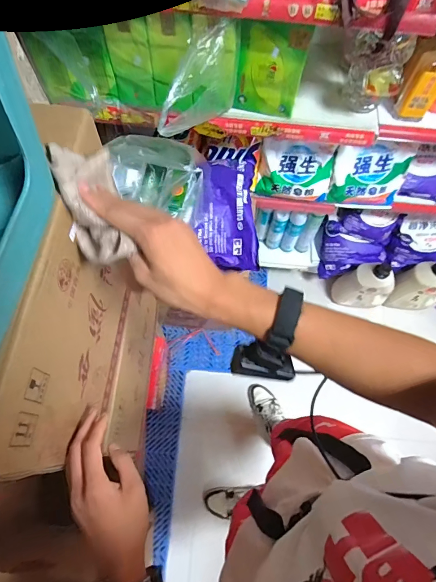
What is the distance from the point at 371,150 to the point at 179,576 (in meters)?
1.623

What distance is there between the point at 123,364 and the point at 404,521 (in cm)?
47.7

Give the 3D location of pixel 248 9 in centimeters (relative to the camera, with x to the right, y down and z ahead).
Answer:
(6.0, -55.2, 70.3)

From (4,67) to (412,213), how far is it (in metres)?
1.569

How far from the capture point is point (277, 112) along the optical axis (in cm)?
95.9

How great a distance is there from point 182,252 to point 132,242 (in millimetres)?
51

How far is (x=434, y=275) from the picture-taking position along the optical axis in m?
1.445

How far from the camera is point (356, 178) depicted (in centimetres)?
118.6

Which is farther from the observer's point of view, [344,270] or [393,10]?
[344,270]

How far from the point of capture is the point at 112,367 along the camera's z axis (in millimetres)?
580

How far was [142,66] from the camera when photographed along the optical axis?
843mm

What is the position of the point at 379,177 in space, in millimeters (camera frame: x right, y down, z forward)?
(533, -373, 1181)

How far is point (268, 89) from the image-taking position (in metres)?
0.898

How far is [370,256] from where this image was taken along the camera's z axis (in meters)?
1.564

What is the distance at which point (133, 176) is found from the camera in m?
0.840

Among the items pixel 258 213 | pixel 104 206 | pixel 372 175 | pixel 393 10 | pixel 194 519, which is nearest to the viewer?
pixel 104 206

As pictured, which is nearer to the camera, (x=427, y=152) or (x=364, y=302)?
(x=427, y=152)

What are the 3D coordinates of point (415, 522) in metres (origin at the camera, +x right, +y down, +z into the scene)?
(0.151, 0.177, 0.274)

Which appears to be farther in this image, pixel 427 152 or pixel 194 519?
pixel 194 519

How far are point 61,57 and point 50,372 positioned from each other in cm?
74.2

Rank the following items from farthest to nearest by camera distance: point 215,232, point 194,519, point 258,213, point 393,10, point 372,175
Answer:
point 194,519 → point 258,213 → point 372,175 → point 215,232 → point 393,10

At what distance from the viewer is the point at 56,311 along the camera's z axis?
1.180ft

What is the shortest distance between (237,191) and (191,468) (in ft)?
4.734
